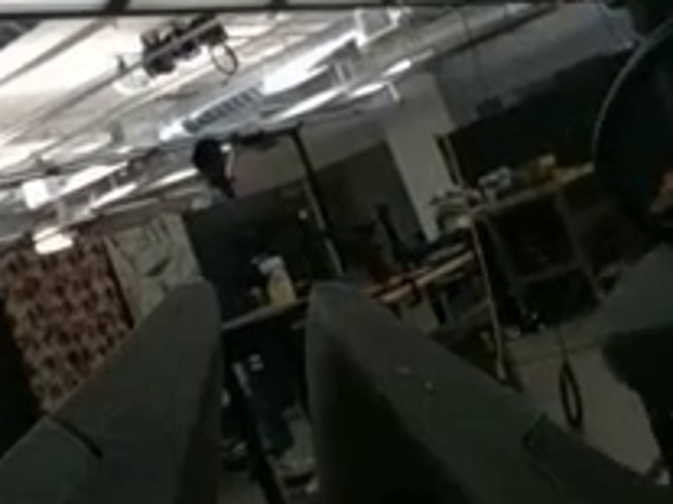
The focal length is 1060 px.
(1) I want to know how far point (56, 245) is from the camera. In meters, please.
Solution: 5.72 meters.
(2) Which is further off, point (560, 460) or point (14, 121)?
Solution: The farther one is point (14, 121).
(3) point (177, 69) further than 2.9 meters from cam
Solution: Yes
